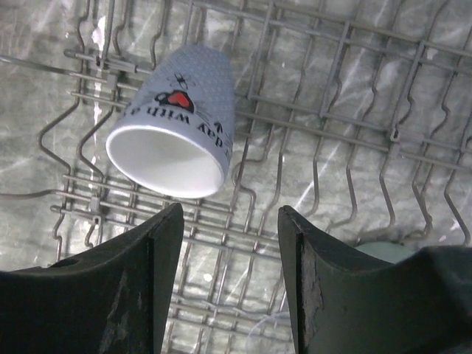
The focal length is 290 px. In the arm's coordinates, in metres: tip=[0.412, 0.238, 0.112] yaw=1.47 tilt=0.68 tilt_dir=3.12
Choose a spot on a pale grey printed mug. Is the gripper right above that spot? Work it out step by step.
Pale grey printed mug: at (150, 139)
Going straight down, the gripper lands at: (244, 170)
Gap right in the image ≈ -0.054 m
Gap up in the image ≈ 0.033 m
Image right, in the arm's axes = (cos(yaw), sin(yaw)) = (cos(1.47), sin(1.47)) = (0.101, 0.995)
Image up, in the arm's axes = (-sin(yaw), cos(yaw)) = (-0.995, 0.101)
Move = gap right * image right + gap up * image up = -0.054 * (0.101, 0.995) + 0.033 * (-0.995, 0.101) = (-0.038, -0.050) m
Target = tip + move = (0.412, 0.238) + (-0.038, -0.050) = (0.374, 0.188) m
Distance to move = sqrt((-0.038)^2 + (-0.050)^2) = 0.063 m
Lined up (within 0.02 m)? 0.063 >= 0.02, so no
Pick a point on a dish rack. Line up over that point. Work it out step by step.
Dish rack: at (355, 107)
Going straight down, the gripper lands at: (244, 170)
Gap right in the image ≈ 0.089 m
Gap up in the image ≈ 0.054 m
Image right, in the arm's axes = (cos(yaw), sin(yaw)) = (cos(1.47), sin(1.47)) = (0.101, 0.995)
Image up, in the arm's axes = (-sin(yaw), cos(yaw)) = (-0.995, 0.101)
Move = gap right * image right + gap up * image up = 0.089 * (0.101, 0.995) + 0.054 * (-0.995, 0.101) = (-0.045, 0.094) m
Target = tip + move = (0.412, 0.238) + (-0.045, 0.094) = (0.367, 0.332) m
Distance to move = sqrt((-0.045)^2 + 0.094^2) = 0.104 m
Already lined up (within 0.02 m)? 0.104 >= 0.02, so no
